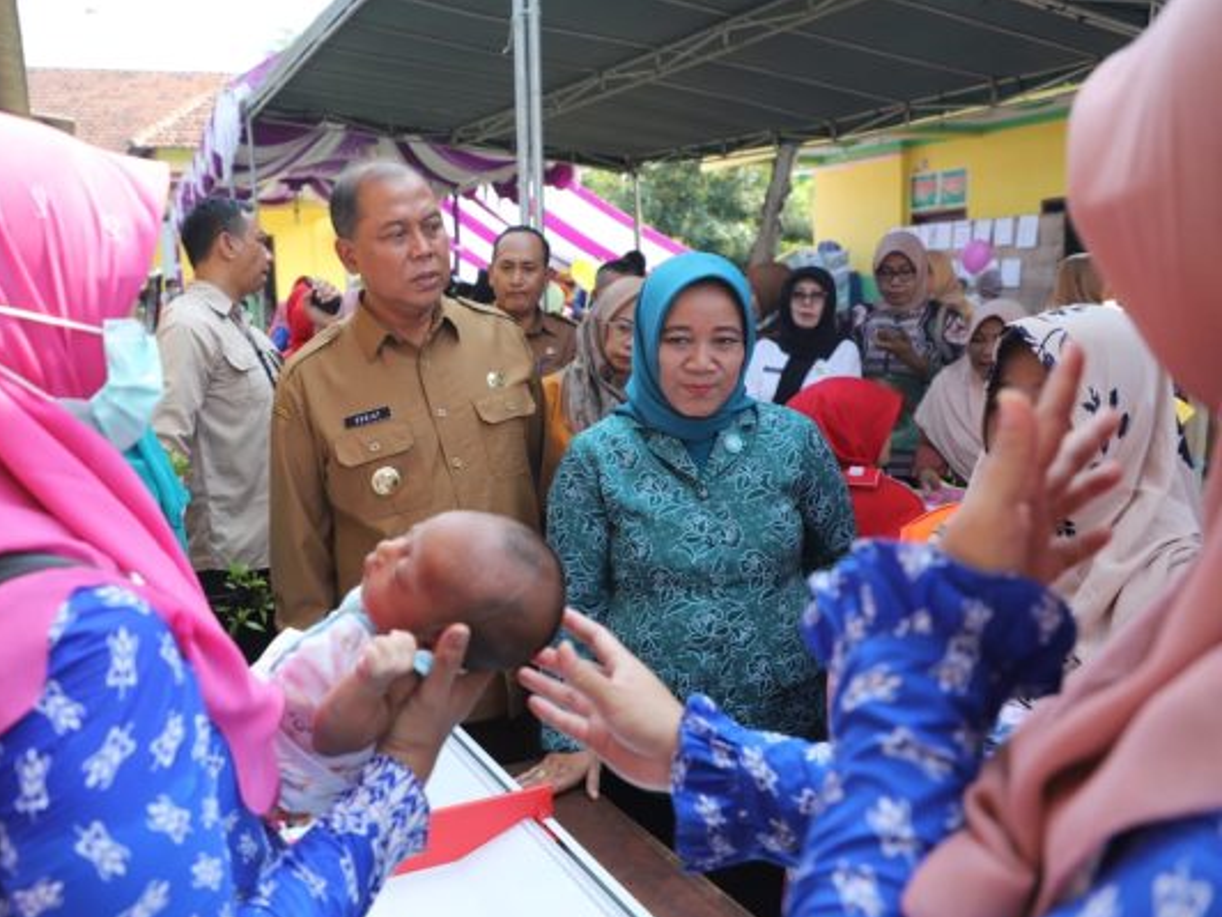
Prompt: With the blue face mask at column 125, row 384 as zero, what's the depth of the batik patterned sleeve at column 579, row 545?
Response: I'd say 0.81 meters.

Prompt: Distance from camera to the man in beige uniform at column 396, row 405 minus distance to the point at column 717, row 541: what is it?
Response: 0.39 meters behind.

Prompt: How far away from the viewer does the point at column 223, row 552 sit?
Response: It's about 2.80 meters away.

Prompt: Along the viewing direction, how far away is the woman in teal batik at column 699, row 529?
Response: About 1.81 meters from the camera.

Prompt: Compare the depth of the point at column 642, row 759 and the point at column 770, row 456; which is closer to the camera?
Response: The point at column 642, row 759 is closer to the camera.

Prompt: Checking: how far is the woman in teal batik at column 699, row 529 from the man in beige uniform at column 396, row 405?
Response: ~0.60 meters

